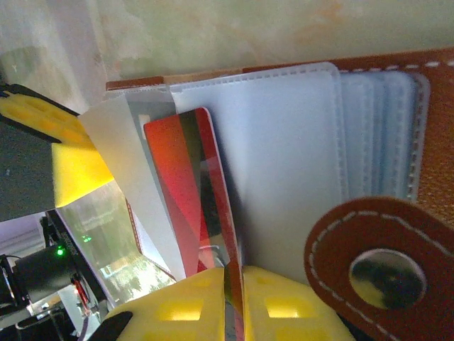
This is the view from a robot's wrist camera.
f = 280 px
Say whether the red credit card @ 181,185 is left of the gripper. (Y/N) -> Y
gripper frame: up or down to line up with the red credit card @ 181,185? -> up
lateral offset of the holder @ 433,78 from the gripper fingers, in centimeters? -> 3.4 centimeters to the right
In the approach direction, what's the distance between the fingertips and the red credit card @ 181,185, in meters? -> 0.026 meters
